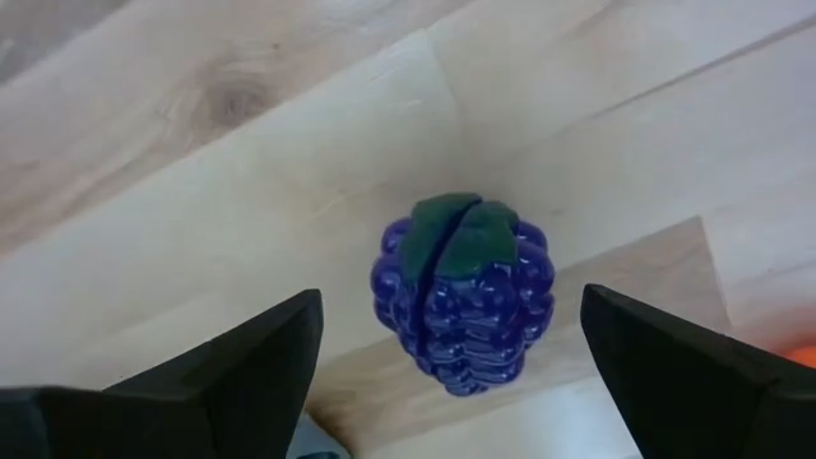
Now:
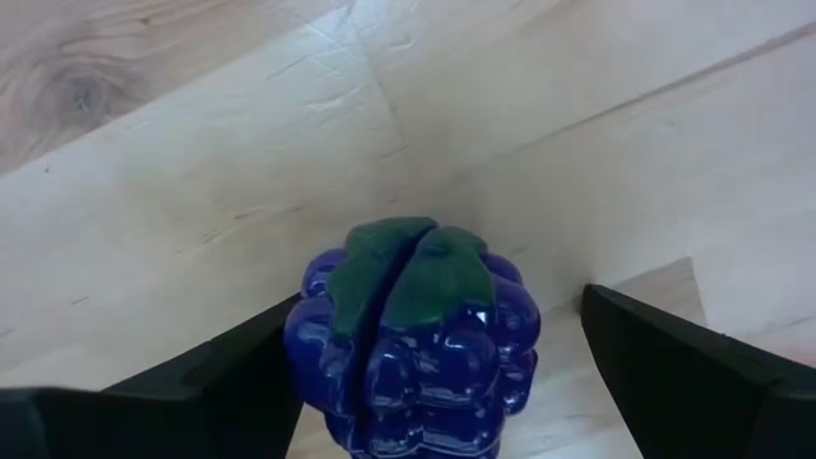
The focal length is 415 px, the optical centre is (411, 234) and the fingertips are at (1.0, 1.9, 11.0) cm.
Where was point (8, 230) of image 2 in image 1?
[172, 205]
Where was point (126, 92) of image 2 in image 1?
[261, 99]
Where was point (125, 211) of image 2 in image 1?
[257, 189]
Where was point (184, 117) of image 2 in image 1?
[302, 117]
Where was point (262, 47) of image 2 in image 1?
[361, 62]
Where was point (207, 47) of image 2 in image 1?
[320, 63]
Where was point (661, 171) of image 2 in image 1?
[672, 147]
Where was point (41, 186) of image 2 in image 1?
[197, 172]
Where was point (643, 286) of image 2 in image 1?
[661, 241]
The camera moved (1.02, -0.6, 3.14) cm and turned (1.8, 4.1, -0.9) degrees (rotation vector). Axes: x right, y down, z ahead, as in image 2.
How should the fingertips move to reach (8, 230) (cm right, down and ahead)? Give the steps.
Same point in image 1: (172, 205)
Lens distortion: small
With the camera's turn undone = (172, 205) rotated by (-1.8, -4.1, 0.9) degrees = (132, 213)
Parallax in x = 132 - 8 = 124 px
Pixels from centre = 132 - 411 = -279 px
Depth = (focal length * move right - pixels from centre * move ahead) / parallax = (415 * 1.02 - (-279) * 3.14) / 124 = (423.3 - (-876.06)) / 124 = 1299.36 / 124 = 10.5 cm
Right of the camera ≈ -10.4 cm
Down from the camera ≈ -0.1 cm
Offset = (right, down, depth) - fingertips = (-10.4, -0.1, 10.5) - (1.0, 1.9, 11.0) = (-11.4, -2.0, -0.5) cm
Between the fingers? no
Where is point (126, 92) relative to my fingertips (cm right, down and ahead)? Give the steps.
Same point in image 1: (261, 99)
Lens distortion: small
With the camera's turn undone = (261, 99) rotated by (-1.8, -4.1, 0.9) degrees = (230, 107)
Parallax in x = 230 - 126 = 104 px
Pixels from centre = 230 - 411 = -181 px
Depth = (focal length * move right - pixels from centre * move ahead) / parallax = (415 * 1.02 - (-181) * 3.14) / 104 = (423.3 - (-568.34)) / 104 = 991.64 / 104 = 9.5 cm
Right of the camera = (x - centre x) * depth / focal length = (126 - 411) * 9.5 / 415 = -6.5 cm
Down from the camera = (y - centre y) * depth / focal length = (92 - 234) * 9.5 / 415 = -3.3 cm
Offset = (right, down, depth) - fingertips = (-6.5, -3.3, 9.5) - (1.0, 1.9, 11.0) = (-7.5, -5.2, -1.5) cm
Between the fingers? no
